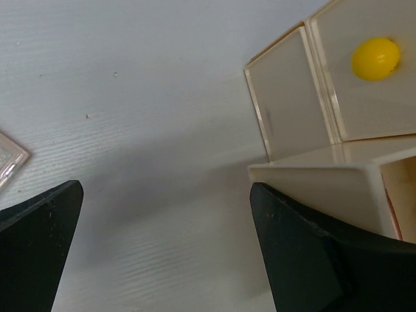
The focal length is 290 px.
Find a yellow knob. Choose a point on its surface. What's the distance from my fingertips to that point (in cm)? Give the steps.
Where the fingertips would meet: at (166, 187), depth ≈ 14.9 cm
Yellow knob: at (376, 57), depth ≈ 12.7 cm
Ahead = object depth − fingertip depth = 12.7 − 14.9 = -2.2 cm
Right of the fingertips ≈ 9.5 cm
Down from the fingertips ≈ -6.1 cm
Straight-line distance = √(ahead² + right² + down²) = √((-2.2)² + 9.5² + (-6.1)²) = 11.5 cm
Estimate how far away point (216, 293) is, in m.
0.23
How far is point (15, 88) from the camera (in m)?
0.20
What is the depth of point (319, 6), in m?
0.26
